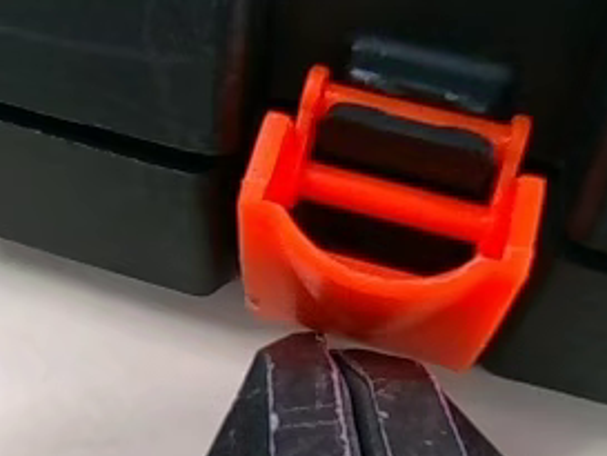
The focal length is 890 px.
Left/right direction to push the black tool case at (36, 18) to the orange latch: right.
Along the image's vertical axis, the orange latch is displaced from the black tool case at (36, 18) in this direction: down.
